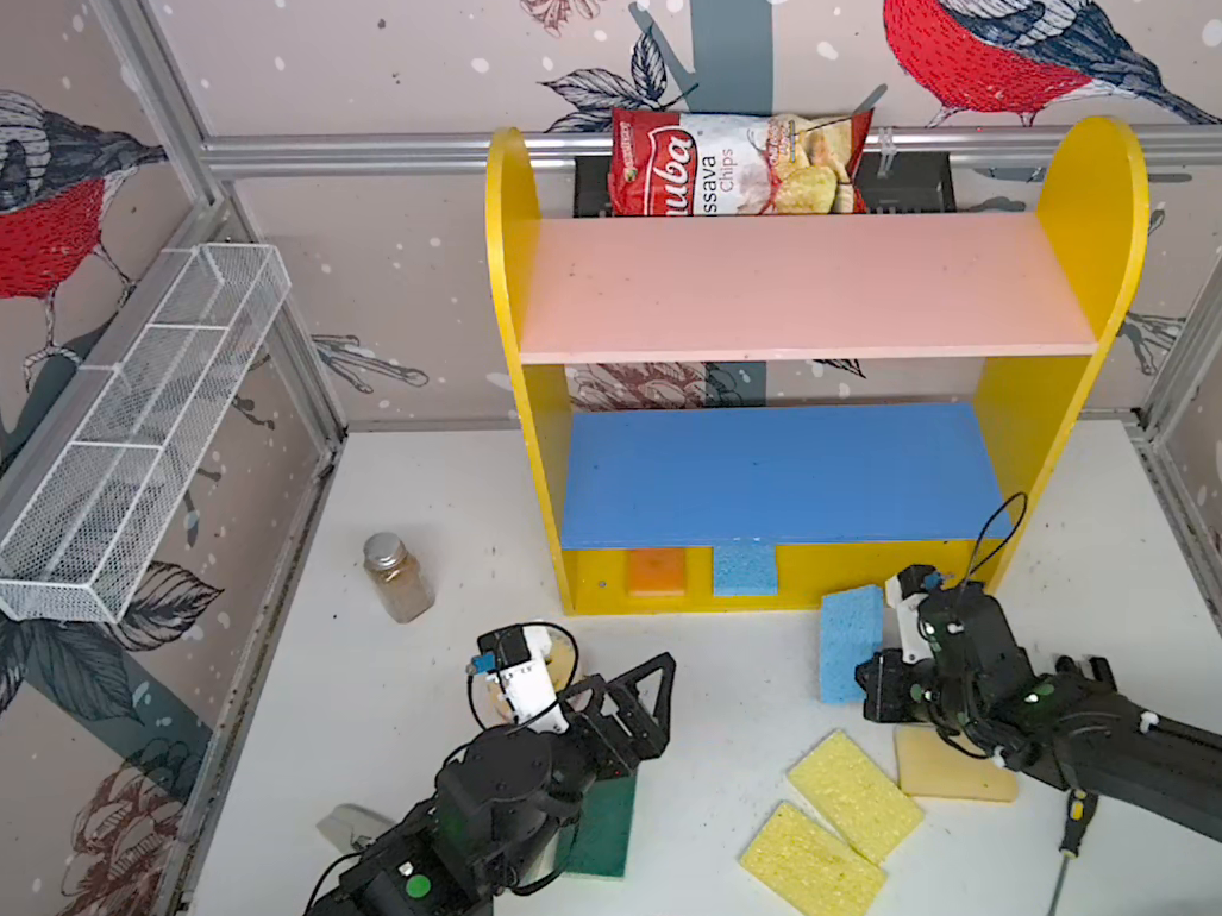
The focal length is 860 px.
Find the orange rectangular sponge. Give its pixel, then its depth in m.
(655, 573), 1.045 m
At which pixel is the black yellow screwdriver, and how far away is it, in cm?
(1079, 810), 85.8 cm
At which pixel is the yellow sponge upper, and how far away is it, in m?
(843, 780), 0.888 m
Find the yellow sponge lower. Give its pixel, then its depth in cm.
(822, 877), 82.7 cm
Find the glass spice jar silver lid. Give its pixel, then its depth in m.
(405, 587), 0.983 m
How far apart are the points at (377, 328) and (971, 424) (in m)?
0.796
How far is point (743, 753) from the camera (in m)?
0.923
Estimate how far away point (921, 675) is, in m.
0.782
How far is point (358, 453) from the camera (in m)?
1.243
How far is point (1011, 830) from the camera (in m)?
0.866
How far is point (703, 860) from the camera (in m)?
0.851
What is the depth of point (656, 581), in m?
1.042
